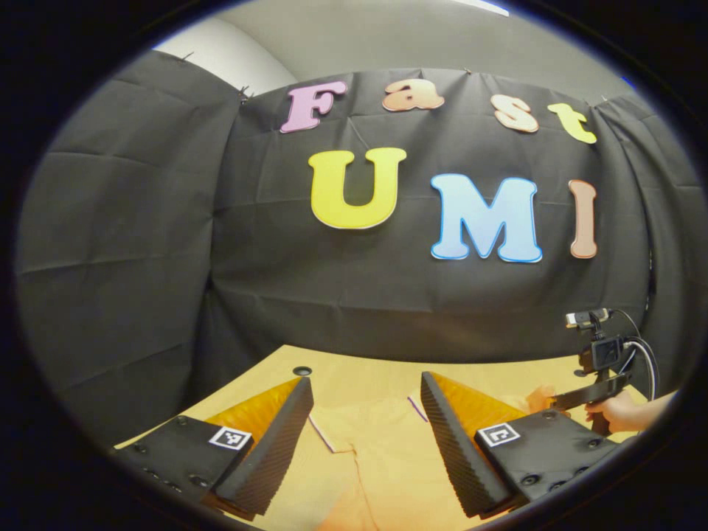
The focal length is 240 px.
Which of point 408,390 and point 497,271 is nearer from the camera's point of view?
point 408,390

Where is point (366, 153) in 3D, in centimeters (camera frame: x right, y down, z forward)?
(4.3, -47.1, 77.8)

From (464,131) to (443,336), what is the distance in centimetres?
84.0

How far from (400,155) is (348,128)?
27.1 cm

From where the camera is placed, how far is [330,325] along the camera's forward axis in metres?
0.789

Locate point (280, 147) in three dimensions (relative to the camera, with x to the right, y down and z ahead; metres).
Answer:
(-0.327, -0.589, 0.878)

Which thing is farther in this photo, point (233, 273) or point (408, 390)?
point (233, 273)

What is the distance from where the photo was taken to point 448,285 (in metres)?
0.679

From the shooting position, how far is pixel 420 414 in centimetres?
40.9

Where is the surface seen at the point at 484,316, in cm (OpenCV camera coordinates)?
(41.0, 18.0, 64.7)

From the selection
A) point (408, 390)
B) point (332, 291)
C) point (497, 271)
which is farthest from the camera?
point (332, 291)

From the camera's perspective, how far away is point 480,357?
0.654 meters

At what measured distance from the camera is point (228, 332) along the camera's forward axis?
93.2 centimetres

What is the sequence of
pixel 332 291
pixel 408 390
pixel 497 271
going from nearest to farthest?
pixel 408 390
pixel 497 271
pixel 332 291

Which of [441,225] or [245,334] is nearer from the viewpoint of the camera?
[441,225]

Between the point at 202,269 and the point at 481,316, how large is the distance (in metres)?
1.146

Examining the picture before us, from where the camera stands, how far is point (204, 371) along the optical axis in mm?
878

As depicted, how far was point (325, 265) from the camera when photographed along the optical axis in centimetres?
80.1

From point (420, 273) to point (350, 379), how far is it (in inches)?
16.51

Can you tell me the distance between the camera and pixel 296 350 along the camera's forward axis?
75.8 centimetres

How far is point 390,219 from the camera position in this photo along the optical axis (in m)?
0.746

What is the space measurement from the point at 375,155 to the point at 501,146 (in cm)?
47.9

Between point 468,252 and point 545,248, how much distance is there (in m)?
0.286
